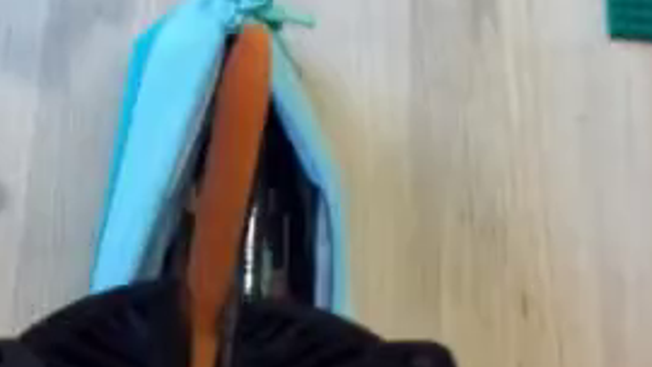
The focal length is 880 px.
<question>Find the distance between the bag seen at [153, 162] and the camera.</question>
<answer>32.3 centimeters</answer>
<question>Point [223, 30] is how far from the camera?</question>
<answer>33.6 centimeters</answer>
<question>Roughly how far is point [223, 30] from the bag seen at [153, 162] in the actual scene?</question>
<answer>5.8 centimeters</answer>
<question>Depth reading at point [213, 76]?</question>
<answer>33.3 centimeters</answer>
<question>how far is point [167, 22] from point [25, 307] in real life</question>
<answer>14.4 centimeters</answer>
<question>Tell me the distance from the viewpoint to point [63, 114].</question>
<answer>41.0 centimeters</answer>
